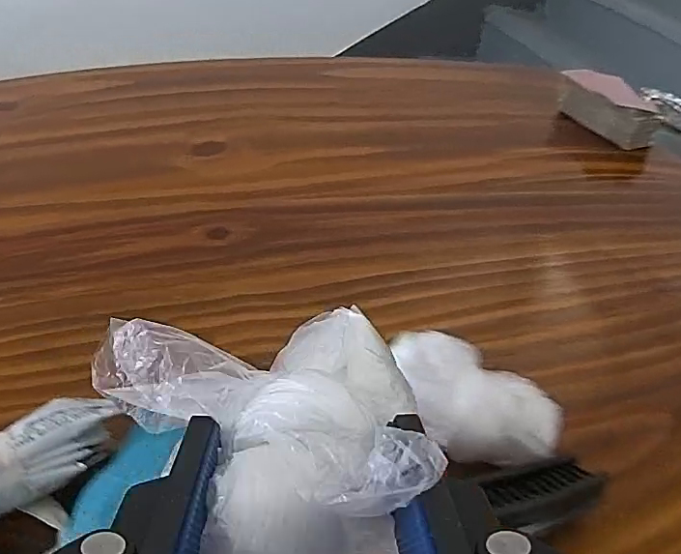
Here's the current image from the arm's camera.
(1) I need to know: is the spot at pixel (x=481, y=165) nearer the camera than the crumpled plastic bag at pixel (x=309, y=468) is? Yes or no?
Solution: no
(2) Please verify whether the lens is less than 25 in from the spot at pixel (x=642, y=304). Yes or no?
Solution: yes
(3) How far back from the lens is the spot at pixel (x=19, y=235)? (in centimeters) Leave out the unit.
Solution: 32.8
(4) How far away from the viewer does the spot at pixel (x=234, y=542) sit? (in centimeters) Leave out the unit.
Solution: 8.9
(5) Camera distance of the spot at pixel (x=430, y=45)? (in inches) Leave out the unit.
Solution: 73.1
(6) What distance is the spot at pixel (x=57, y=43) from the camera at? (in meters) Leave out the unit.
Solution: 1.525
